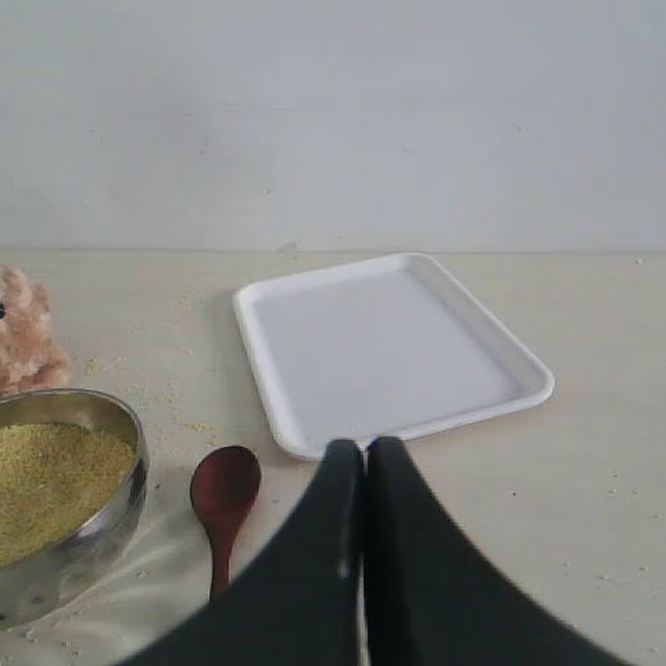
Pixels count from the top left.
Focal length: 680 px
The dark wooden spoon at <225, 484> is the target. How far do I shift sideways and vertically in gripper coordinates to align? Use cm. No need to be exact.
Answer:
left 8cm and down 17cm
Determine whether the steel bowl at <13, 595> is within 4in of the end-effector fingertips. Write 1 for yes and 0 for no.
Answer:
0
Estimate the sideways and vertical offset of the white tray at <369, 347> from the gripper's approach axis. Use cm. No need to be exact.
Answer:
right 1cm and down 15cm
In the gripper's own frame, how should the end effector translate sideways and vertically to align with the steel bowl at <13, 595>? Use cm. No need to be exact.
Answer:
left 15cm and down 15cm
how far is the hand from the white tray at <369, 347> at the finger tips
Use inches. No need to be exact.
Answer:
about 17in
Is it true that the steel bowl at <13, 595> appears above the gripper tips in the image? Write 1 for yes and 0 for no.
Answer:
0
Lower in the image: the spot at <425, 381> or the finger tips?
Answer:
the finger tips
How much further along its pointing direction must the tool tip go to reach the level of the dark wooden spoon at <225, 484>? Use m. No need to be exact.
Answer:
about 0.24m
